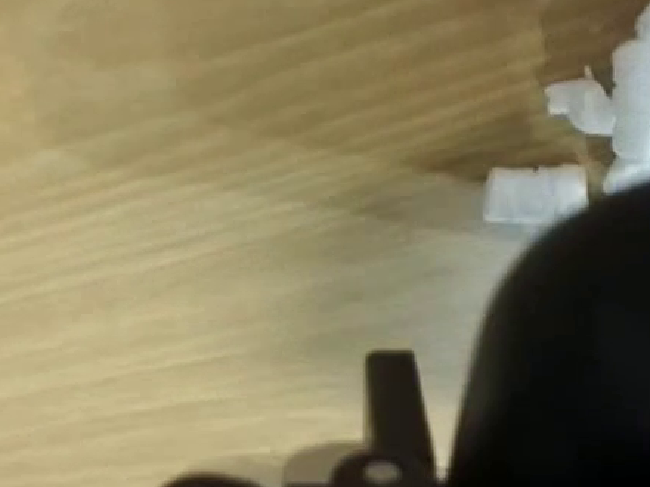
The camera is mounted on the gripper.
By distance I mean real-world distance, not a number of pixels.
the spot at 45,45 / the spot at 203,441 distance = 7.9 inches
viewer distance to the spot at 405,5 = 11.5 inches
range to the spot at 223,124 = 13.2 inches
